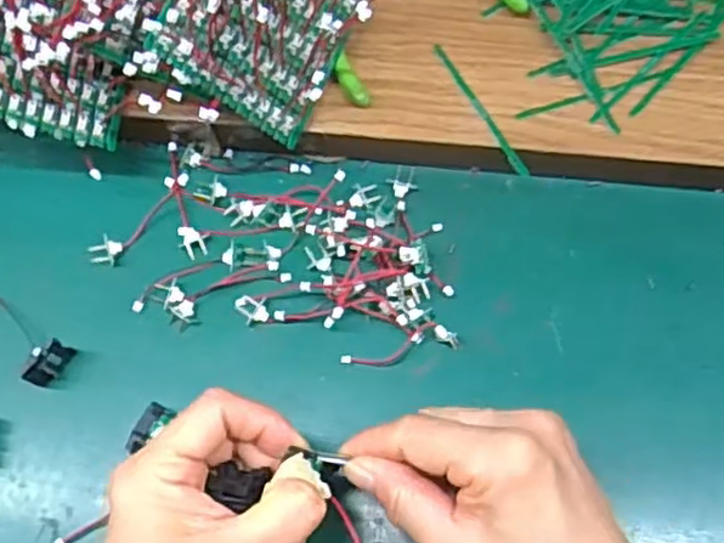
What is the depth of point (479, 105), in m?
0.385
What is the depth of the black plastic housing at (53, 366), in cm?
37.5
